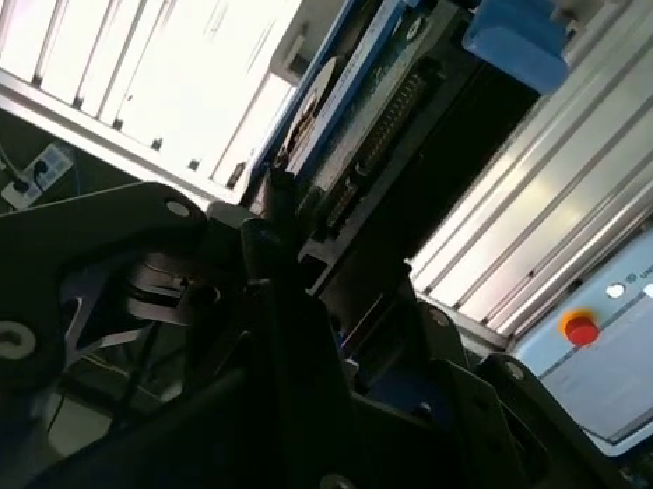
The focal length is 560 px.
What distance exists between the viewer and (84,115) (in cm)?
50.7

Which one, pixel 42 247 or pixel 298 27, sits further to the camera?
pixel 298 27

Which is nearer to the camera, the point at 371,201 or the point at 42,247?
the point at 42,247

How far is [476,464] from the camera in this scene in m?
0.08

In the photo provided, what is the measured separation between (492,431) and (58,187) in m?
1.54

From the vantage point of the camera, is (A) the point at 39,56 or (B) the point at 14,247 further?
(A) the point at 39,56

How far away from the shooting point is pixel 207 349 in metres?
0.11

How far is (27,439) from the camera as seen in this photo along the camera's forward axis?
6.7 centimetres

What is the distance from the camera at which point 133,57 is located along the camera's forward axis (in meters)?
0.48

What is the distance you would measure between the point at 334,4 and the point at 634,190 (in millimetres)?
334

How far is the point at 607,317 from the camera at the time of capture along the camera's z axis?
578 millimetres

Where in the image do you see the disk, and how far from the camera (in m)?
(404, 112), 0.116 m

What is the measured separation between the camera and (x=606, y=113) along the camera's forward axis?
0.51 m

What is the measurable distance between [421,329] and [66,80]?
483 mm

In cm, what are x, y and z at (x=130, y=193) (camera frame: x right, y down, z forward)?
(-3.8, -1.0, 10.7)

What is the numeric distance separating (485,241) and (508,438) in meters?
0.51

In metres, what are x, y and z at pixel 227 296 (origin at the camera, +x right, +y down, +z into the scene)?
(-0.020, 0.011, 0.113)

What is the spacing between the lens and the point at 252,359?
0.286ft
